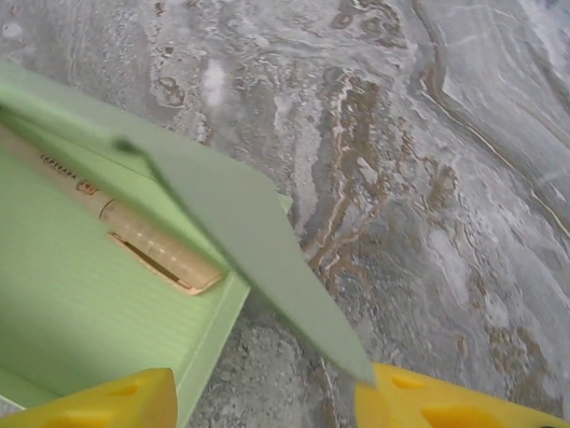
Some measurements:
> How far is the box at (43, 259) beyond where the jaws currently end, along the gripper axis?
Approximately 9.0 cm
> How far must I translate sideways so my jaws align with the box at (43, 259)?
Left: 9.6 cm
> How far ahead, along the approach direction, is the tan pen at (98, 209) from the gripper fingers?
Approximately 10.6 cm
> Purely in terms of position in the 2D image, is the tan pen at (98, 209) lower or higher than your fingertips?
Higher
